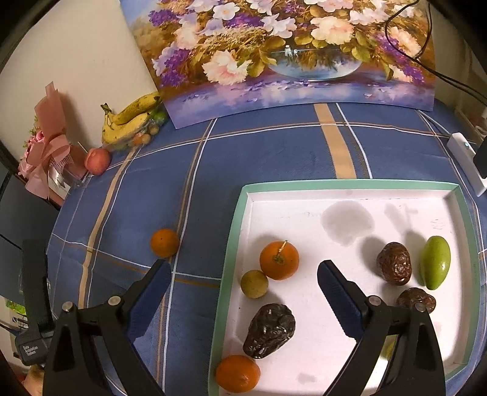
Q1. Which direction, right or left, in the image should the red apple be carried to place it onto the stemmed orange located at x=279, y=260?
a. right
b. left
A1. a.

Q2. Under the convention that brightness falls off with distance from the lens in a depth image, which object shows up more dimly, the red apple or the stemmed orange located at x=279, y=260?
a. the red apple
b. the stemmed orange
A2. a.

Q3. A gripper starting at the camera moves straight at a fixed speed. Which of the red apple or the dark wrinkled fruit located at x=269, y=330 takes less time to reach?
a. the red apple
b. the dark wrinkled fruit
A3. b.

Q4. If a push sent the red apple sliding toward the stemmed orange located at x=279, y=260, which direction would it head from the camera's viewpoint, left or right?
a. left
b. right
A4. b.

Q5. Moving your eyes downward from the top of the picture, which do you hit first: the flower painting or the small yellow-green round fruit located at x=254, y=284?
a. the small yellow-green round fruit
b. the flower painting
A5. b.

